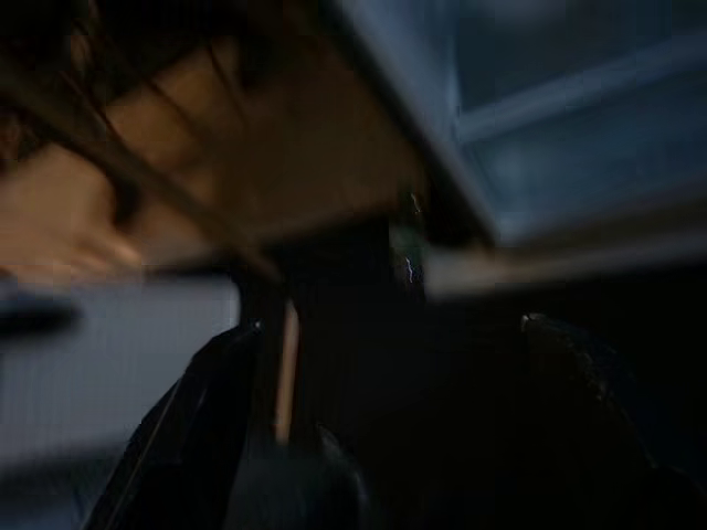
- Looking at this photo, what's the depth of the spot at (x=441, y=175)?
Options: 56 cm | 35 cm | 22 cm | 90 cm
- 56 cm
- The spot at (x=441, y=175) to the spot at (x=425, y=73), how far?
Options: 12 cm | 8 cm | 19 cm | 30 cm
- 12 cm
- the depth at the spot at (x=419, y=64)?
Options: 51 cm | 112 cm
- 51 cm
